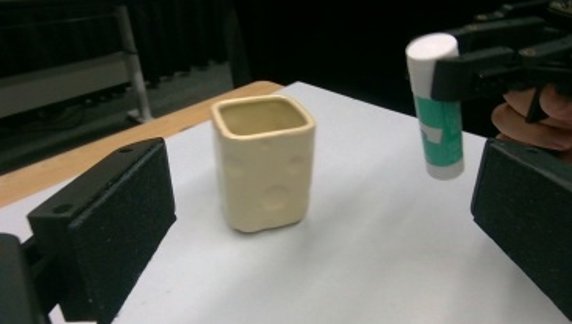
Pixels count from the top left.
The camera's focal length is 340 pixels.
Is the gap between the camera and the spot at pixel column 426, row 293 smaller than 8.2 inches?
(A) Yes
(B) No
B
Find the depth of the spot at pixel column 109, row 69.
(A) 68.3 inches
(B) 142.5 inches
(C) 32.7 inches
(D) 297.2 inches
A
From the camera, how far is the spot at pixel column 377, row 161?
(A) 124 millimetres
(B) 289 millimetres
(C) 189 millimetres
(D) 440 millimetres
D
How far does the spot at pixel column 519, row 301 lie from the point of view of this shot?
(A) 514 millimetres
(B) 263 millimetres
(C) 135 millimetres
B
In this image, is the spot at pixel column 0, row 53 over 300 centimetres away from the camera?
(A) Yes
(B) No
B
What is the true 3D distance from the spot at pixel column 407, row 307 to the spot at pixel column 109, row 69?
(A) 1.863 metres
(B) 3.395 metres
A
